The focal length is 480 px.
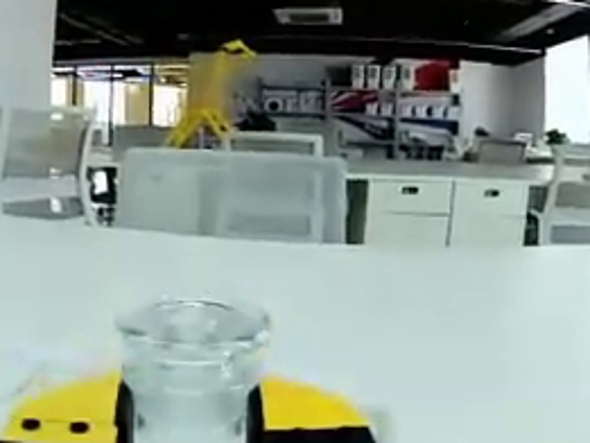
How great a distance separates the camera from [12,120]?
58.65 inches

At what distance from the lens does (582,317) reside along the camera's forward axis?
0.505m

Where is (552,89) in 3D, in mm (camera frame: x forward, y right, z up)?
(5825, 3724, 1655)

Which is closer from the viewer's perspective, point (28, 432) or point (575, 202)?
point (28, 432)

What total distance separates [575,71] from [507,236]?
4.779 m

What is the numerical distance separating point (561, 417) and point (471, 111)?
6.186 meters

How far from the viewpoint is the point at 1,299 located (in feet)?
1.540

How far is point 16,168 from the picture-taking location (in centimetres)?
160.2

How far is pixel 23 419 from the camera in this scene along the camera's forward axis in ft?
0.254

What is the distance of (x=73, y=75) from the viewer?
4.838m

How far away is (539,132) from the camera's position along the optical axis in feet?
19.445

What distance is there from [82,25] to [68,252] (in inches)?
196.54

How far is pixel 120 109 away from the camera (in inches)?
193.73

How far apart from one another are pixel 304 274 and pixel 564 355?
380 mm

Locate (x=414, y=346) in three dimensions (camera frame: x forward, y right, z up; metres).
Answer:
(0.457, 0.123, -0.127)

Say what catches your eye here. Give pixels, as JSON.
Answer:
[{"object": "clear glass reagent bottle", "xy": [191, 360]}]

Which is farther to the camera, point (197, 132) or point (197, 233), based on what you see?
point (197, 132)

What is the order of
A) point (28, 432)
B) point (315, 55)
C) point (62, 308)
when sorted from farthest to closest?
point (315, 55)
point (62, 308)
point (28, 432)
